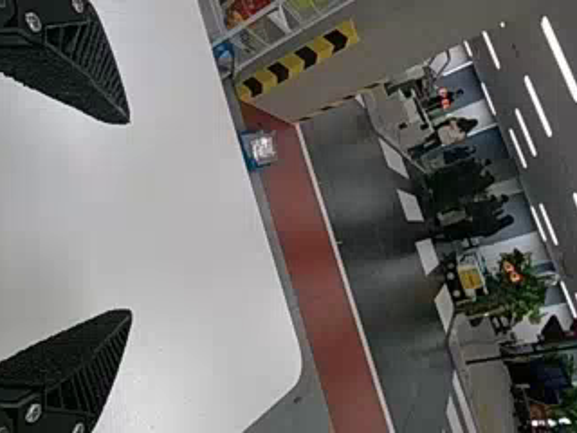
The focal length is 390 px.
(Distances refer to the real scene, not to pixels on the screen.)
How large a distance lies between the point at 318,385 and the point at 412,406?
5.744 feet

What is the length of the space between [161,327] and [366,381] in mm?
2783

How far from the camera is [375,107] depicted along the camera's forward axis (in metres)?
6.83

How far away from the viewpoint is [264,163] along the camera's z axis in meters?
2.26

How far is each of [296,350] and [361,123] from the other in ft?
17.89

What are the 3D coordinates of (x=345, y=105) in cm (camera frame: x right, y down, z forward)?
(74.5, -146.1, 515.2)

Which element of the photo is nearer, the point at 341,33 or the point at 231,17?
the point at 231,17

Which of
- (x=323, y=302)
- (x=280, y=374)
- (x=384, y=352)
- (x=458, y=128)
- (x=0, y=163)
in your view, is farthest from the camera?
(x=458, y=128)

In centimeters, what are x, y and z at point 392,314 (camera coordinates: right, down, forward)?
(102.6, 97.4, 389.2)

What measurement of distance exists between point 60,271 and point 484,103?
11.73 m

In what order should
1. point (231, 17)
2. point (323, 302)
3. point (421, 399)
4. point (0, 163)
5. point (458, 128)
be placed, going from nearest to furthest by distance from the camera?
point (0, 163)
point (231, 17)
point (323, 302)
point (421, 399)
point (458, 128)

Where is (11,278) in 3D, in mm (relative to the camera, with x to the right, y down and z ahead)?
(-167, 37, 231)

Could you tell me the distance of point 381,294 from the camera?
3784 millimetres

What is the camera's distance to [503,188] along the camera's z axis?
11.19 m

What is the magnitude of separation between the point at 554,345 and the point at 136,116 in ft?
22.14

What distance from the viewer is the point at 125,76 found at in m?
0.38

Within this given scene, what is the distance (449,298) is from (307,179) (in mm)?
5574

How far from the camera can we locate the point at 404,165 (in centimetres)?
822.3

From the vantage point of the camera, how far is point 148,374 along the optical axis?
293mm

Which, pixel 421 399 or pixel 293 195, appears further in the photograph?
pixel 421 399

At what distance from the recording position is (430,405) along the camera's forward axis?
394.5 centimetres

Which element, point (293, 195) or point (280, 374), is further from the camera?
point (293, 195)

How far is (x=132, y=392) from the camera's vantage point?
0.905ft
